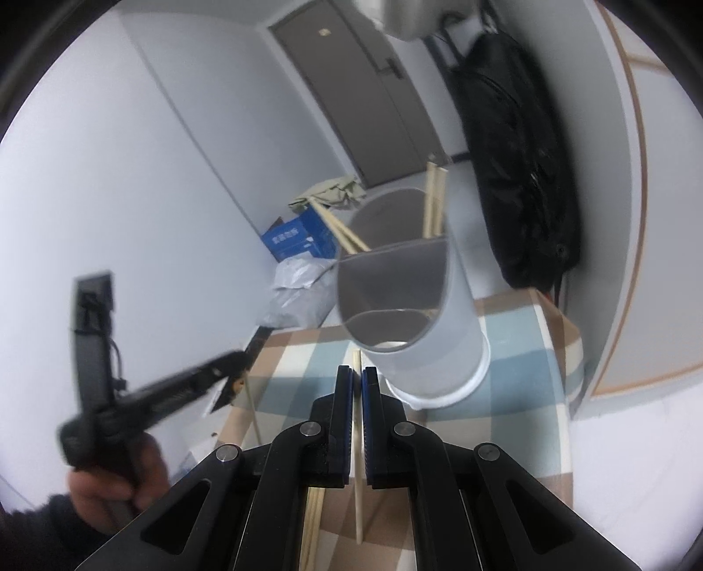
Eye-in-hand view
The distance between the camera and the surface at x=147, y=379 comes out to 73 cm.
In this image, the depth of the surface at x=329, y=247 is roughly 136 cm.
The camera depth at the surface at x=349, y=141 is 204 cm.
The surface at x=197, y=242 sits 98 cm from the camera.
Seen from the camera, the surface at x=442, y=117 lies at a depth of 169 cm.
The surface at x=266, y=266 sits 131 cm from the camera.
